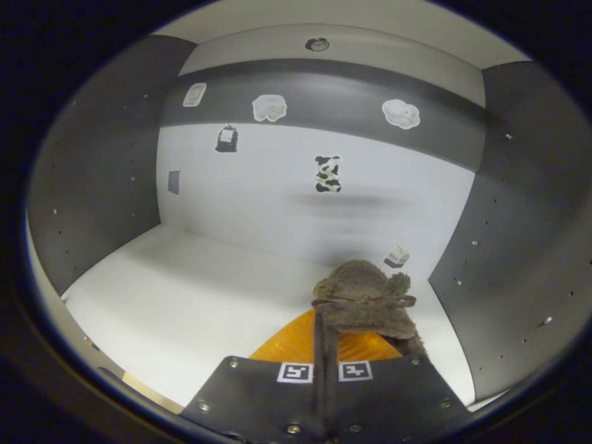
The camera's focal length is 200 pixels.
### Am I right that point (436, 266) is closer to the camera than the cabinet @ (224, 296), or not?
No

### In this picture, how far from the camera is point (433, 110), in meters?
0.164 m

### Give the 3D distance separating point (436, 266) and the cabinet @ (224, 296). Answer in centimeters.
30.1 cm

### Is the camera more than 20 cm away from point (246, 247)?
Yes

